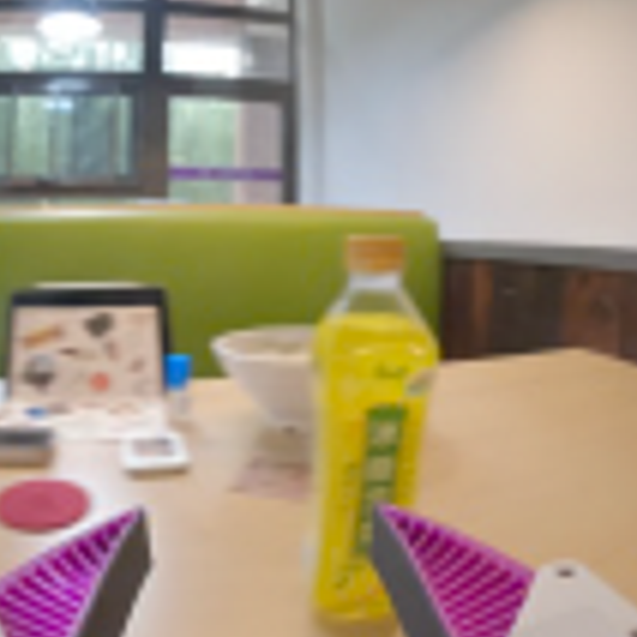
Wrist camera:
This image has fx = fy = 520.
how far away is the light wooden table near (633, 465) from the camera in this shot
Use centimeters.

48.0 centimeters

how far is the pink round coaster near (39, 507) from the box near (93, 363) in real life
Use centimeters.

36.3 centimeters

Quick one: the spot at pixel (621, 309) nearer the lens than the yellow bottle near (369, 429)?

no

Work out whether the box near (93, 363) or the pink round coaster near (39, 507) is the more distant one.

the box

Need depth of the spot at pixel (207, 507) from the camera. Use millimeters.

424 millimeters

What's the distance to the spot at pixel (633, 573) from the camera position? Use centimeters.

29.9 centimeters

